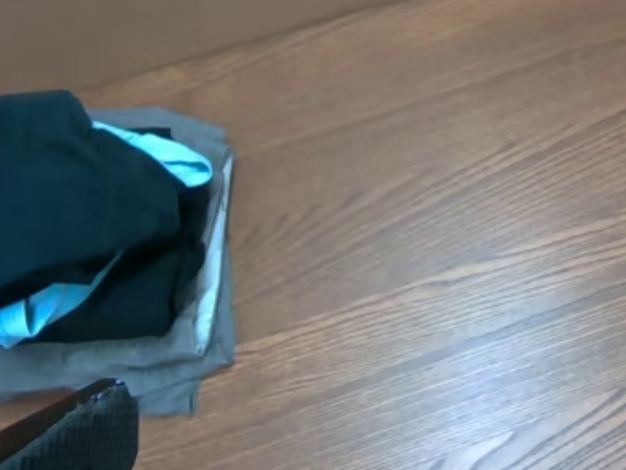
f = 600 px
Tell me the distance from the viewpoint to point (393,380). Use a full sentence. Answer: The distance from the camera to point (393,380) comes out to 22 in.
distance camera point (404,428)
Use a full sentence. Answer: From the viewpoint of this photo, point (404,428) is 21 in away.
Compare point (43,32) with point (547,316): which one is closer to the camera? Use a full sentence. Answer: Of point (43,32) and point (547,316), nearest the camera position is point (547,316).
